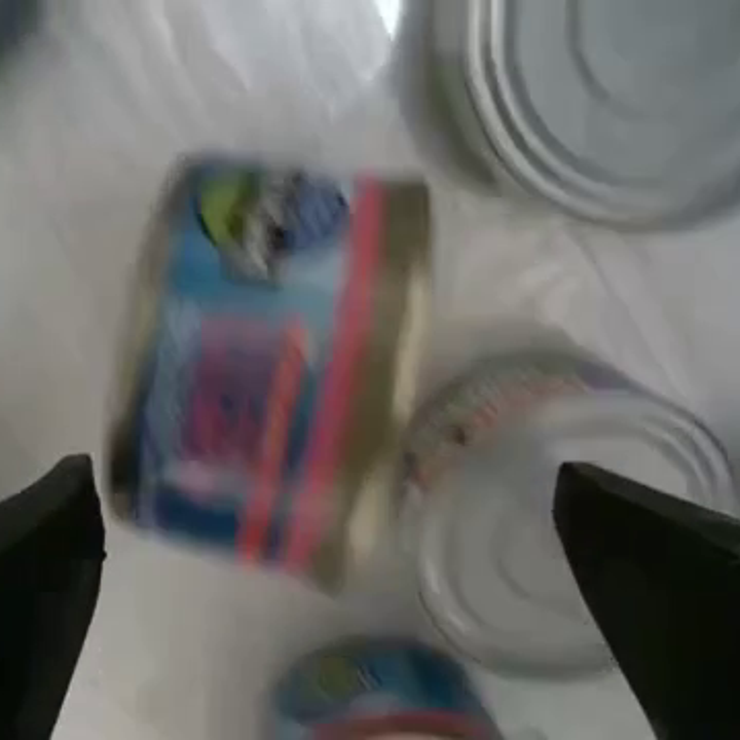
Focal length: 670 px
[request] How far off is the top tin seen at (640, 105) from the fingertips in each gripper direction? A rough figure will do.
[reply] 6 cm to the right, then 6 cm up, then 5 cm forward
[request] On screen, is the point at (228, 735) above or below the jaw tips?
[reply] below
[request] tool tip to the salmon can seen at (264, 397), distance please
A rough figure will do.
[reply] about 2 cm
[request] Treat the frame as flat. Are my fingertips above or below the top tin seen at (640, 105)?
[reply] below
